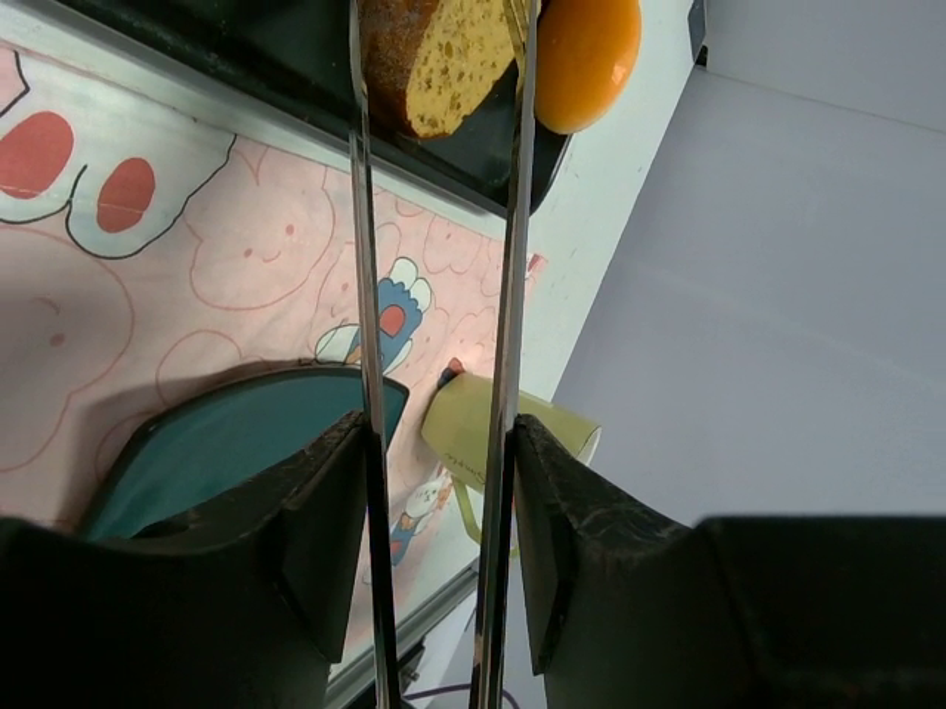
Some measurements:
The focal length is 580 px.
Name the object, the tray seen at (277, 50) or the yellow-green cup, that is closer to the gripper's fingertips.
tray
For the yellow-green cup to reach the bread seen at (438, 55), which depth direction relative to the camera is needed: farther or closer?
closer
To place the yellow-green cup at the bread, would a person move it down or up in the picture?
up
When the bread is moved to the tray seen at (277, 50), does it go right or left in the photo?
left
